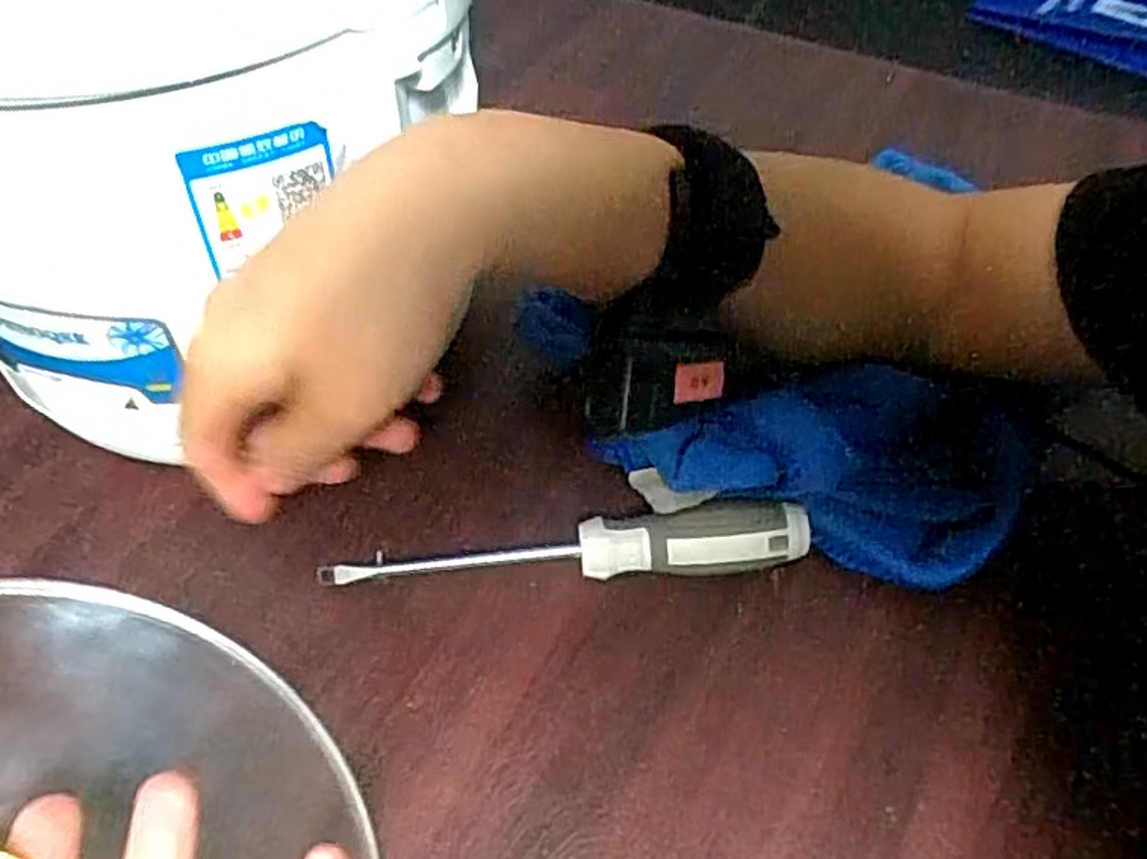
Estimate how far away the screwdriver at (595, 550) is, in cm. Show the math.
Opposite edges: (317, 569), (805, 556)
True span across the view ~ 18.7 cm
Span in the image = sqrt((805 - 317)**2 + (569 - 556)**2) = 488 px
Focal length ~ 860 px
Distance from the camera = focal length * true span / span in the image = 860 * 18.7 / 488 = 33.0 cm
